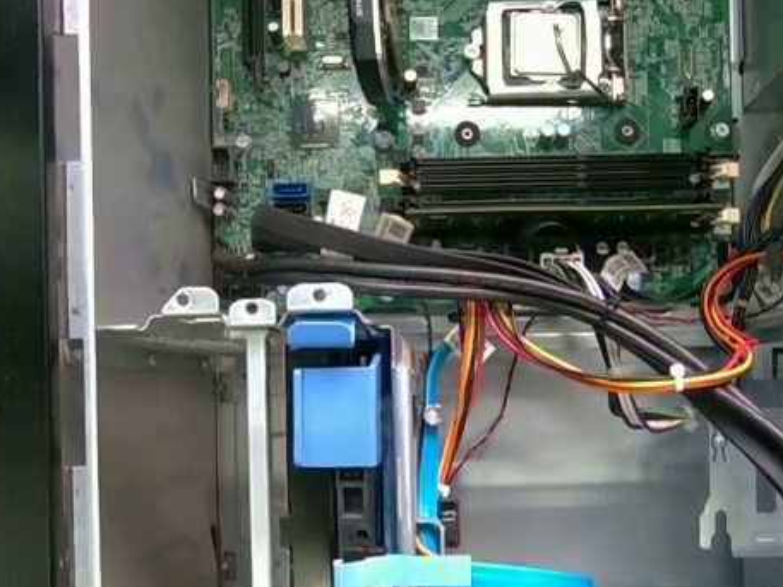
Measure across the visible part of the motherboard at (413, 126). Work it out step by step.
Physical size ≈ 24.3 cm
Opposite edges: (213, 126), (732, 126)
Apparent size = 732 − 213 = 519 px
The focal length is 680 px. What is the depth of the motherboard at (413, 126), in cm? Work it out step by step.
Distance from the camera = focal length × physical size ÷ apparent size = 680 × 24.3 ÷ 519 = 31.8 cm
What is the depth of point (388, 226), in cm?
25.6
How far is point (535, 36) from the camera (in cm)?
31.0
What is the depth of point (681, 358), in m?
0.242
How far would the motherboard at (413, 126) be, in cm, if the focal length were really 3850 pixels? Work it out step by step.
Distance from the camera = focal length × physical size ÷ apparent size = 3850 × 24.3 ÷ 519 = 180.3 cm
